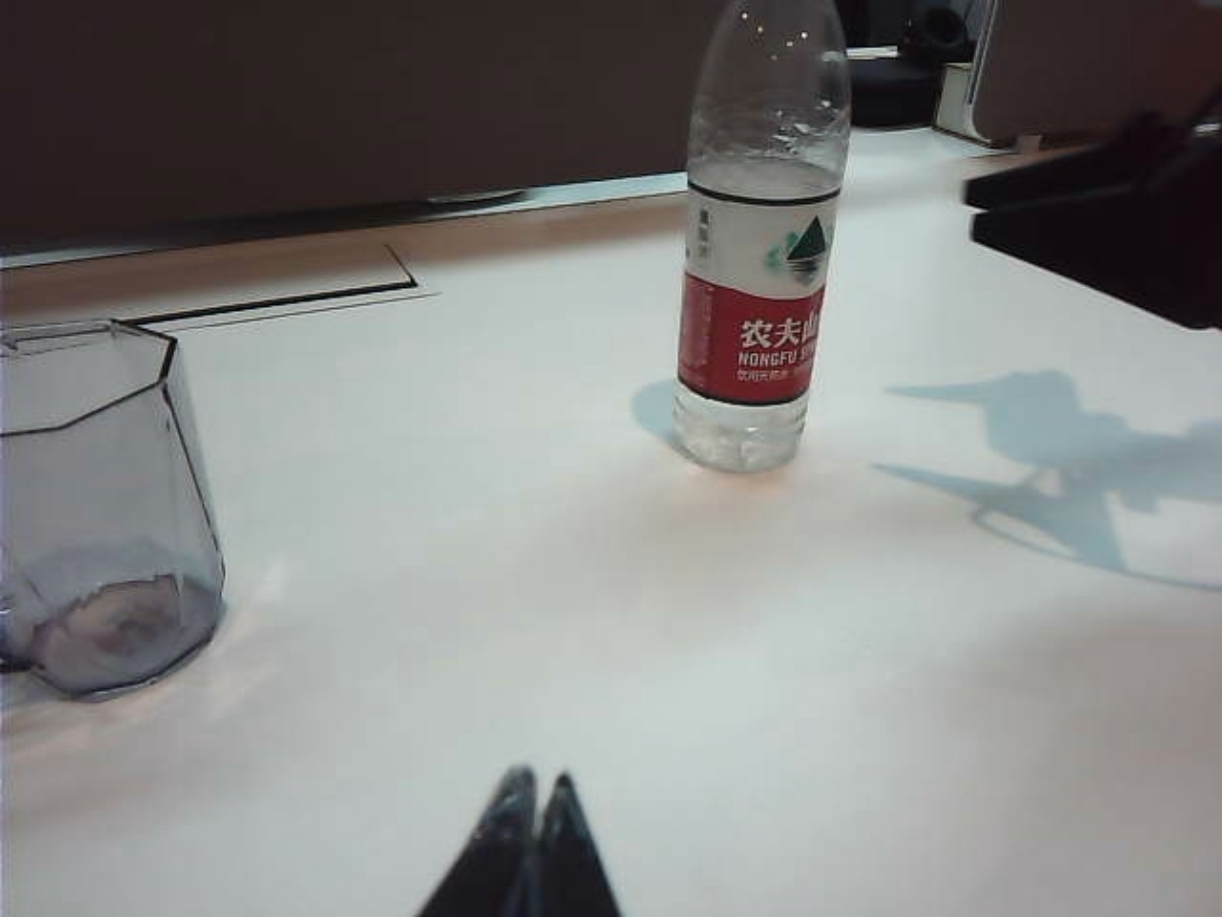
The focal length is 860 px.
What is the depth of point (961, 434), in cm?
44.1
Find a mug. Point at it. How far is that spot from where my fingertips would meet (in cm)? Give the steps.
Where the fingertips would meet: at (542, 808), depth ≈ 9.5 cm
Mug: at (96, 518), depth ≈ 25.2 cm
Ahead = object depth − fingertip depth = 25.2 − 9.5 = 15.7 cm
Right of the fingertips ≈ -14.4 cm
Down from the fingertips ≈ -2.1 cm
Straight-line distance = √(ahead² + right² + down²) = √(15.7² + (-14.4)² + (-2.1)²) = 21.4 cm
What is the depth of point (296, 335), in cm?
52.5
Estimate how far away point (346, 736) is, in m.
0.276
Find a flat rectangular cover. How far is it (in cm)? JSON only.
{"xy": [249, 289], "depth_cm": 58.1}
